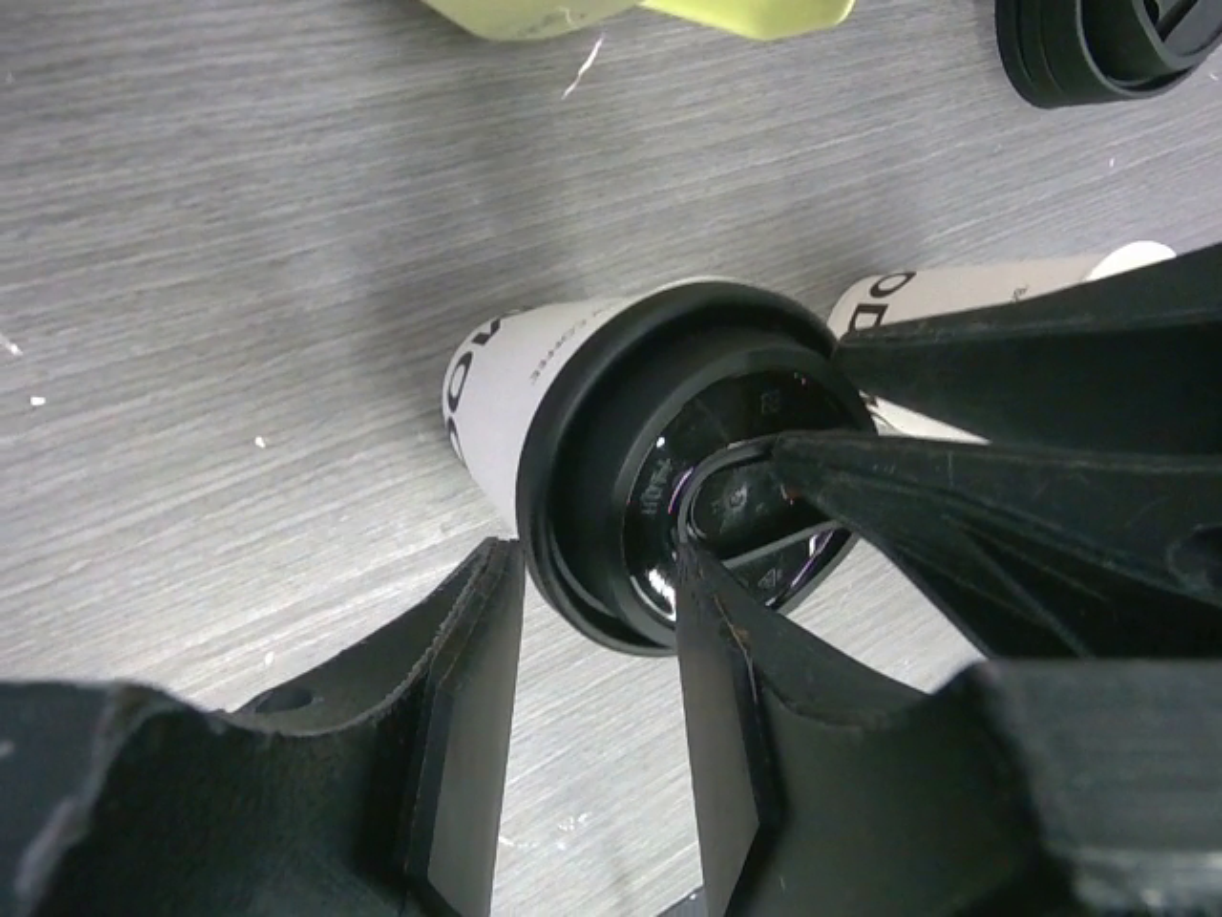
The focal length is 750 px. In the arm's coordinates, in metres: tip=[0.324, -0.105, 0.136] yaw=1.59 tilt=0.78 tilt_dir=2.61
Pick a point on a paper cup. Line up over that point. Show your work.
Paper cup: at (909, 295)
Spot straight below the gripper: (595, 554)
Error right in the picture ≈ 0.178 m
Error up in the picture ≈ 0.049 m
Picture right, in the arm's axes = (cos(yaw), sin(yaw)) = (cos(1.59), sin(1.59)) = (-0.019, 1.000)
Picture up, in the arm's axes = (-sin(yaw), cos(yaw)) = (-1.000, -0.019)
Move = error right · picture right + error up · picture up = 0.178 · (-0.019, 1.000) + 0.049 · (-1.000, -0.019) = (-0.052, 0.177) m
Target = tip + move = (0.324, -0.105) + (-0.052, 0.177) = (0.272, 0.072) m
Length of the move = √((-0.052)² + 0.177²) = 0.184 m
Lined up already (within 0.02 m)? 0.184 ≥ 0.02, so no
